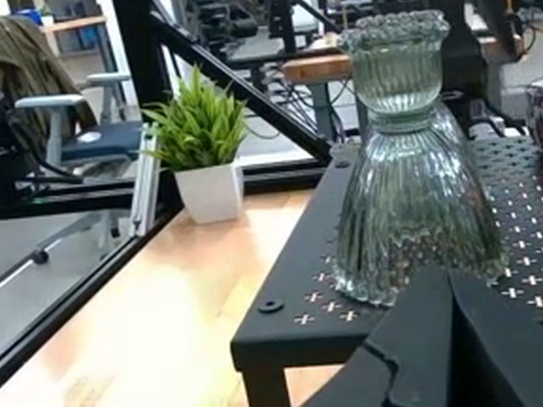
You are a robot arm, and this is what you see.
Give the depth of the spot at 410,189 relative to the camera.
20.4 centimeters.
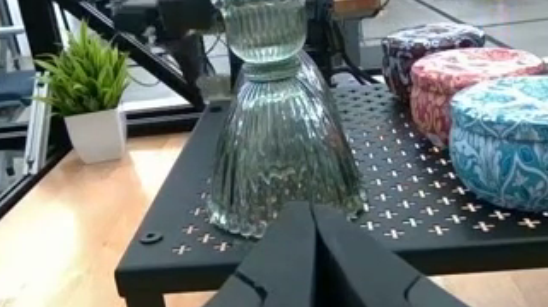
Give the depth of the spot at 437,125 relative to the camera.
27.5 centimeters.
